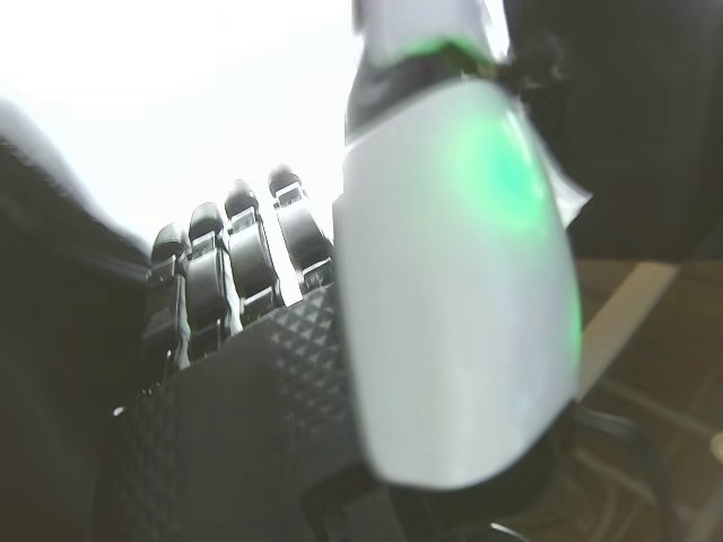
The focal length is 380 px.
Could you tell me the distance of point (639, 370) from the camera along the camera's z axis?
5.685 ft

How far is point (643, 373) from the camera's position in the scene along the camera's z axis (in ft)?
5.648

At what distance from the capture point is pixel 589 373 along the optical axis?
70.59 inches

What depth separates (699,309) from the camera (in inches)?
69.96

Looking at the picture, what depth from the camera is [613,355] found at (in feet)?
5.921

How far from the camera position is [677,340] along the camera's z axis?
1.746 metres

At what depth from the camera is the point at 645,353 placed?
5.783 ft

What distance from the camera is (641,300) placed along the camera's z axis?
74.52 inches
